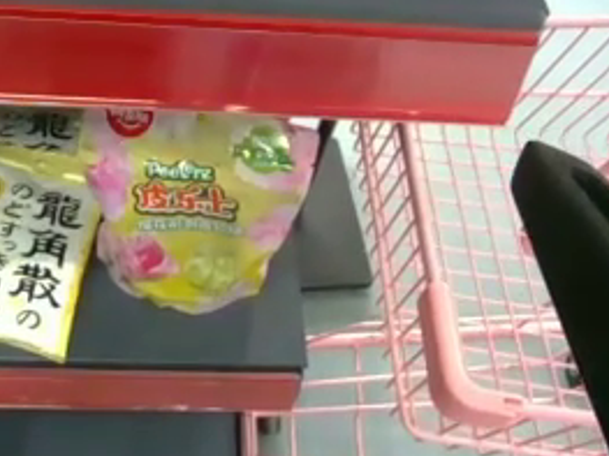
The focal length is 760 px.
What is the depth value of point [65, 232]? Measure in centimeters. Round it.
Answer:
Roughly 65 cm.
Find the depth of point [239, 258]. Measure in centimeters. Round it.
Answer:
Roughly 62 cm.
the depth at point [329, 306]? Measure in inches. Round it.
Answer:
Roughly 51 in.
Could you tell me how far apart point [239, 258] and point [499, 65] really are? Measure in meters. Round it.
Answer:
Roughly 0.34 m.
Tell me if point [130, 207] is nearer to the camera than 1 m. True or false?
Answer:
True.
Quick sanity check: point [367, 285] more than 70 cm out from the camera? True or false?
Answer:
True.
